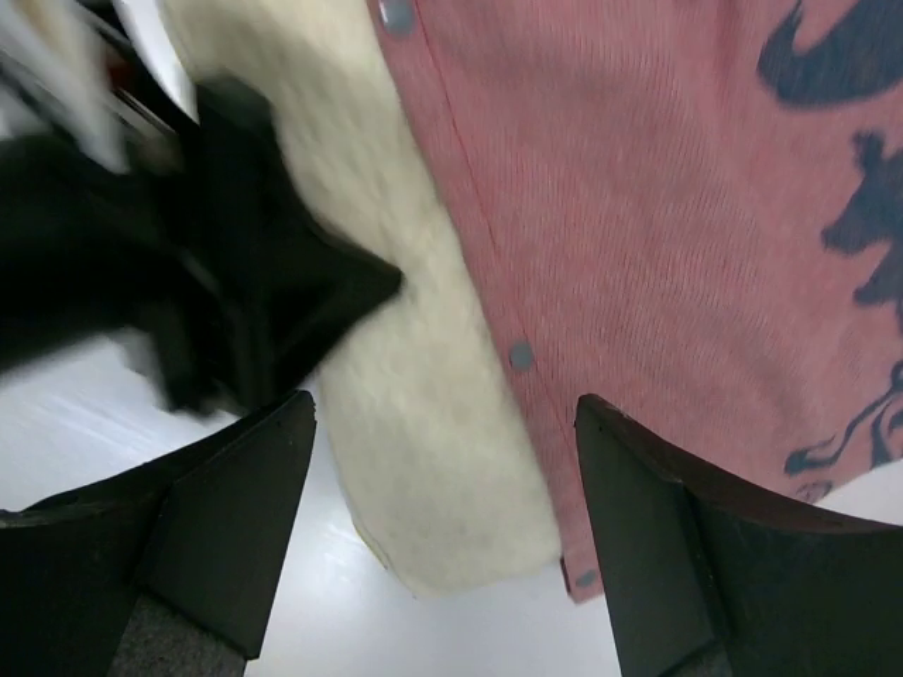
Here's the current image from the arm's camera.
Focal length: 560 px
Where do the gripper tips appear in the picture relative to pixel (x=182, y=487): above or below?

In the picture, the gripper tips are above pixel (x=182, y=487).

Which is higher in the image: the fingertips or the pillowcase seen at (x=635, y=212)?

The pillowcase seen at (x=635, y=212) is higher in the image.

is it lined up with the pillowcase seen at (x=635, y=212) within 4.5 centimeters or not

no

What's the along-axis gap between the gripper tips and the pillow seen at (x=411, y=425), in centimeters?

I'd say 4.3 centimeters.

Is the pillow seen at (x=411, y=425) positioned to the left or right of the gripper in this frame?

Left, no doubt.

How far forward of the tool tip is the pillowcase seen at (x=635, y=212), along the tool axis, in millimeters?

About 113 millimeters.

